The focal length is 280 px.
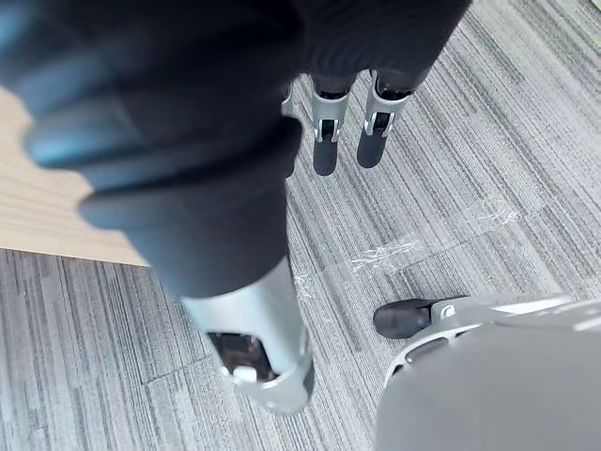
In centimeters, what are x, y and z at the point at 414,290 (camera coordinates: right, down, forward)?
(24.0, 10.4, 55.4)

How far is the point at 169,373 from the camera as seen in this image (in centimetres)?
67.5

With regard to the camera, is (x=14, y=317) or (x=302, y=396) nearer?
(x=302, y=396)

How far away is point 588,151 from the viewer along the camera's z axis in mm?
512

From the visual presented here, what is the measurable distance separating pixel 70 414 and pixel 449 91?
1.201 m

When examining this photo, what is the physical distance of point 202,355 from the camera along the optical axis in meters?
0.659

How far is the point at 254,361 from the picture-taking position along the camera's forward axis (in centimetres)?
6.8

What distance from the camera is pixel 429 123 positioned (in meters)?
0.599

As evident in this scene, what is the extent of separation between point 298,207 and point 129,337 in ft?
1.777

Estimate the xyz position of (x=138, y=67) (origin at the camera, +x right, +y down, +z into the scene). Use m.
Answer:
(-0.018, -0.020, 0.034)

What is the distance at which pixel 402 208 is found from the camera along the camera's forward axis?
586 millimetres

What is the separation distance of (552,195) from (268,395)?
66.9 centimetres

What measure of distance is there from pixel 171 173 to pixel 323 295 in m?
0.583

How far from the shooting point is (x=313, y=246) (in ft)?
2.054

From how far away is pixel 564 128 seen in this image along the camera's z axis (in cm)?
52.9

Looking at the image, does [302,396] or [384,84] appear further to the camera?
[384,84]

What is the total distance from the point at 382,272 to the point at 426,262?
85 mm

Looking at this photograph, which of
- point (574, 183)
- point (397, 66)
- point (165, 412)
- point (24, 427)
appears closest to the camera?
point (397, 66)

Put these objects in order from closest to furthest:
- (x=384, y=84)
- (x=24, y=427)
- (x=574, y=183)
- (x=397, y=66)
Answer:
(x=397, y=66)
(x=384, y=84)
(x=574, y=183)
(x=24, y=427)

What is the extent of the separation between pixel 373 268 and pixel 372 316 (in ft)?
0.313

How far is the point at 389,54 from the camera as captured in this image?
7.0cm

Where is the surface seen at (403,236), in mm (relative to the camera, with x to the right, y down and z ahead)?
(227, -2, 576)

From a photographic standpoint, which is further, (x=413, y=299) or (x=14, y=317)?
(x=14, y=317)
